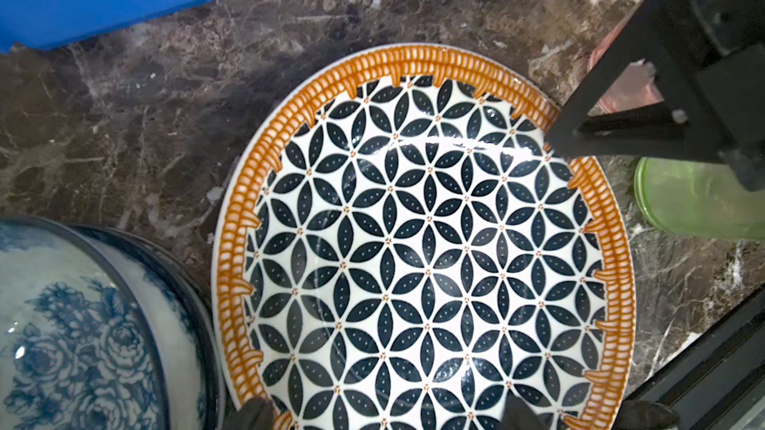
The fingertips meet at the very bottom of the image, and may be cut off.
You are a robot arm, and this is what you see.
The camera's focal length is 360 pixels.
How far should I advance the hand so its fingertips are level with the black-white geometric plate near (424, 271)? A rough figure will do.
~10 cm
Going 1.9 cm along the direction the fingers point: short of the blue-white floral bowl near (26, 367) still?
yes
The blue-white floral bowl near (26, 367) sideways from the fingers: how far? A rough figure will do.
left 14 cm
